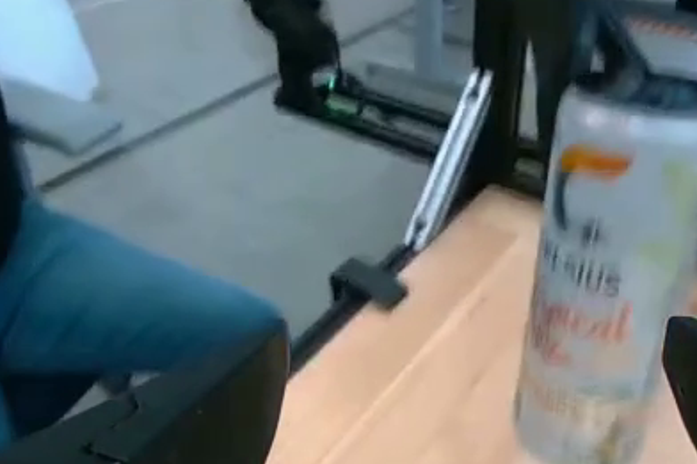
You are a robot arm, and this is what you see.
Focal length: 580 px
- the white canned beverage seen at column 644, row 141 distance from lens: 17.1cm
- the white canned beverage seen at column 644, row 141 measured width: 5.4cm
